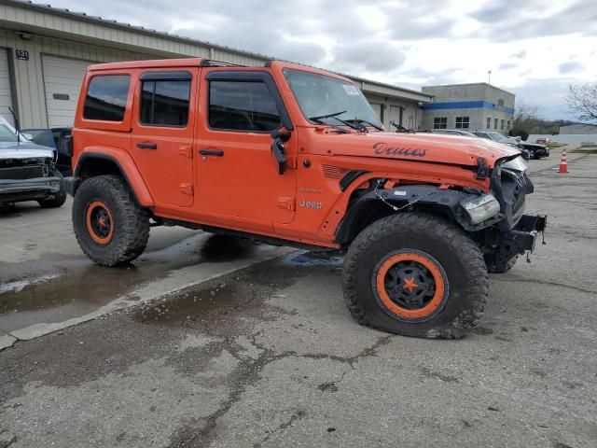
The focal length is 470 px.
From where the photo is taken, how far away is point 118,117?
508 centimetres

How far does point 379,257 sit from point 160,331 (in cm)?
177

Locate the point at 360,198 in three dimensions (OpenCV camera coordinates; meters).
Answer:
(0.48, -0.20, 3.67)

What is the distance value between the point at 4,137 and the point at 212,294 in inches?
266

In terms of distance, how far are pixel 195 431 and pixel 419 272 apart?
1885 millimetres

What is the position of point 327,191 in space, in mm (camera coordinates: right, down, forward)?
(236, -259, 3814)

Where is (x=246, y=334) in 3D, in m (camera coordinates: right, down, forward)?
(-0.39, 0.84, 3.60)

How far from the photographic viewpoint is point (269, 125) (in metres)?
4.07

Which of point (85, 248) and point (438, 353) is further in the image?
point (85, 248)

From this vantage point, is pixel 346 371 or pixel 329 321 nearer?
pixel 346 371

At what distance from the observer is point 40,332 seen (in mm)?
3629

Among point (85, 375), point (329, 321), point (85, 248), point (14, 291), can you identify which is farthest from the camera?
point (85, 248)

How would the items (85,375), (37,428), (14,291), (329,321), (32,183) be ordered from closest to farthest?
1. (37,428)
2. (85,375)
3. (329,321)
4. (14,291)
5. (32,183)

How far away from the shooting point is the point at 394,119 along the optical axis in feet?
122

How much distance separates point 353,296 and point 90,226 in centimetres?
334

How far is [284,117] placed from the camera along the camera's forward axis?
3947 millimetres

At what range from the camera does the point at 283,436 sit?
2377 mm

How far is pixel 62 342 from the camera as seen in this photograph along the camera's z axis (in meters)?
3.48

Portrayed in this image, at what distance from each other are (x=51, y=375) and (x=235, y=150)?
2.26m

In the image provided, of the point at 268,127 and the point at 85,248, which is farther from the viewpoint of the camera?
the point at 85,248

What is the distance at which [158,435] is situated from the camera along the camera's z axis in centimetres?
239

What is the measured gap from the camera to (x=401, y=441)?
233 centimetres

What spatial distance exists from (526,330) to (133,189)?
389 cm
